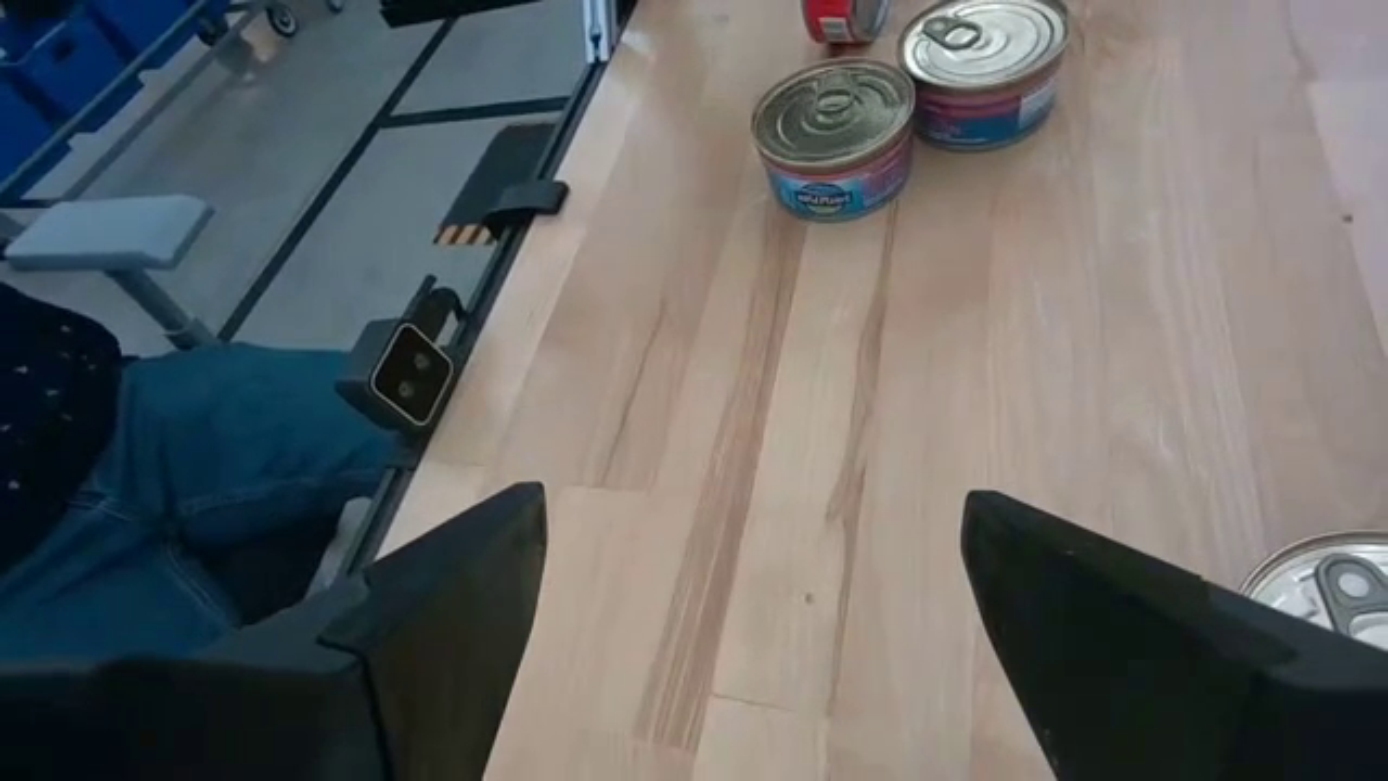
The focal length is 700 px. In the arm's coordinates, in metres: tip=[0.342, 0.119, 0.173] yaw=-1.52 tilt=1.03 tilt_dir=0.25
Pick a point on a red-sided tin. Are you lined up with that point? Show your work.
Red-sided tin: pixel (846, 31)
Going straight down, the gripper lands at: (888, 732)
Offset right in the image: about 0.042 m, ignoring height (the point only appears left of the landing spot because of the viewpoint)
Offset up in the image: about 0.394 m
Image right, in the arm's axes = (cos(yaw), sin(yaw)) = (cos(-1.52), sin(-1.52)) = (0.051, -0.999)
Image up, in the arm's axes = (-sin(yaw), cos(yaw)) = (0.999, 0.051)
Move = offset right * image right + offset up * image up = 0.042 * (0.051, -0.999) + 0.394 * (0.999, 0.051) = (0.396, -0.022) m
New position = tip + move = (0.342, 0.119) + (0.396, -0.022) = (0.738, 0.097) m
Distance to move = sqrt(0.396^2 + (-0.022)^2) = 0.397 m
Lined up (within 0.02 m)? 0.397 >= 0.02, so no
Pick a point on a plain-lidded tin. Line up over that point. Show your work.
Plain-lidded tin: pixel (981, 44)
Going straight down, the gripper lands at: (888, 732)
Offset right in the image: about 0.104 m
Offset up in the image: about 0.312 m
Image right, in the arm's axes = (cos(yaw), sin(yaw)) = (cos(-1.52), sin(-1.52)) = (0.051, -0.999)
Image up, in the arm's axes = (-sin(yaw), cos(yaw)) = (0.999, 0.051)
Move = offset right * image right + offset up * image up = 0.104 * (0.051, -0.999) + 0.312 * (0.999, 0.051) = (0.317, -0.088) m
New position = tip + move = (0.342, 0.119) + (0.317, -0.088) = (0.659, 0.031) m
Distance to move = sqrt(0.317^2 + (-0.088)^2) = 0.329 m
Already lined up (within 0.02 m)? 0.329 >= 0.02, so no
